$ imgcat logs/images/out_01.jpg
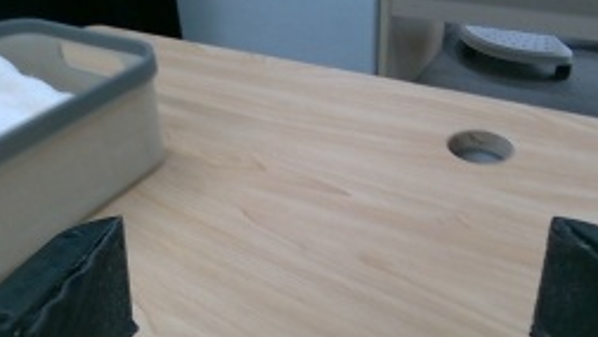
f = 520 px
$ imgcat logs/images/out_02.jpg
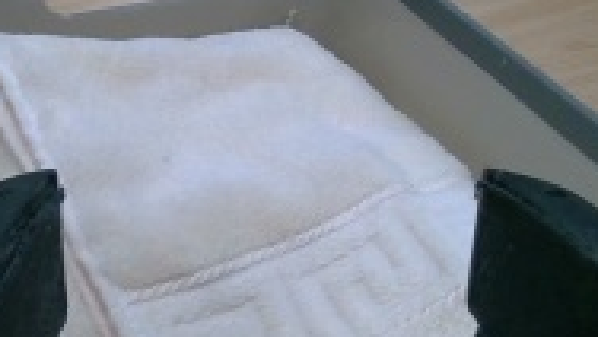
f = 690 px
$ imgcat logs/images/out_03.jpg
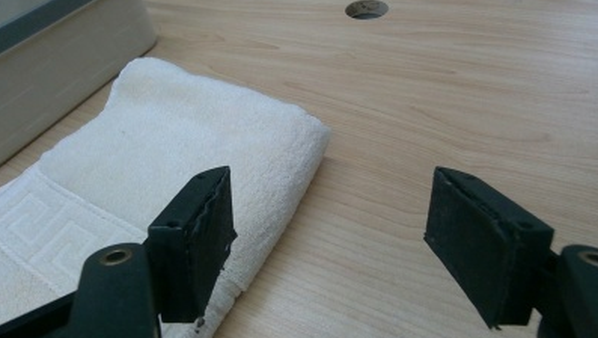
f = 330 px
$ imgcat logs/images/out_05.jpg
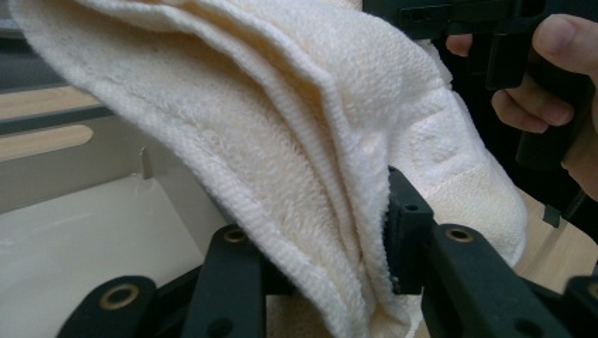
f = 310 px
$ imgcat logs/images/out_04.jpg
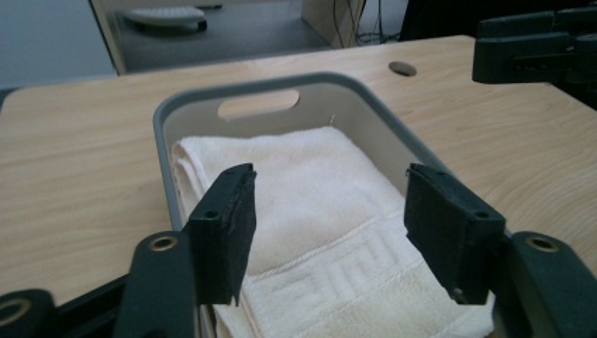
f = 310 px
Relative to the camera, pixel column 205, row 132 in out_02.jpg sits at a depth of 24.7 cm.
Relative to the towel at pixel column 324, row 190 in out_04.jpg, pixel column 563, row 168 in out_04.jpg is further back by 14.2 cm.
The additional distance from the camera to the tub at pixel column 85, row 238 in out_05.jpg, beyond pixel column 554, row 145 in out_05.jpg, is 7.8 cm.
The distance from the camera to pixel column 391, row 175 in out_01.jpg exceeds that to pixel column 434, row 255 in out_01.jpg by 7.1 cm.
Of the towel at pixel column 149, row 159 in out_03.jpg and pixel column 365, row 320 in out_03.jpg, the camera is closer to pixel column 365, row 320 in out_03.jpg.
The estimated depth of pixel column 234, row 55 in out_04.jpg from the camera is 159.1 cm.
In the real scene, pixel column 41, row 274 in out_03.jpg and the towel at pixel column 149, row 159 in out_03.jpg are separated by 7.9 cm, point to point.
